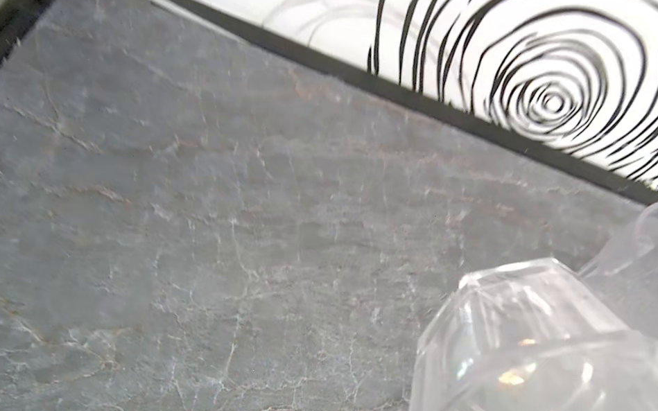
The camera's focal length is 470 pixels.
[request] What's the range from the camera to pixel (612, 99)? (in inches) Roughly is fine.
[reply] 15 inches
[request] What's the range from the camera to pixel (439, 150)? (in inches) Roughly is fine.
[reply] 15 inches
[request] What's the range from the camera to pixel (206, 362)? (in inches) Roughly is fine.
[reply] 11 inches
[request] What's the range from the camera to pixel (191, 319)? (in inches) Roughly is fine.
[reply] 11 inches
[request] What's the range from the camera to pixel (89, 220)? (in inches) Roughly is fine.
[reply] 12 inches
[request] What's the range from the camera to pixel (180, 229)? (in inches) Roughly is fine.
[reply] 12 inches
